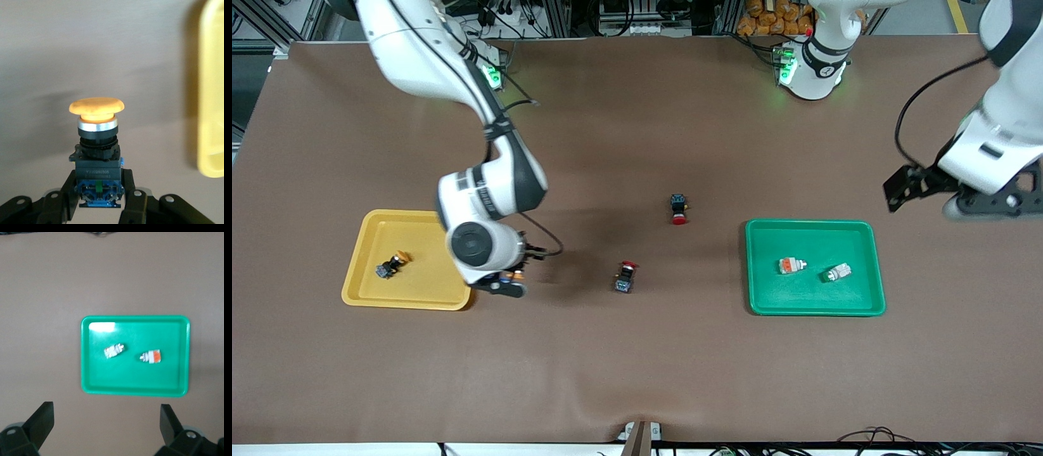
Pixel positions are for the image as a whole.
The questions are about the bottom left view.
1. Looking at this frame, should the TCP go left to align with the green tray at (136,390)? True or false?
False.
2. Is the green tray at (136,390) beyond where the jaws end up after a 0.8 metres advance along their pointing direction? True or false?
False.
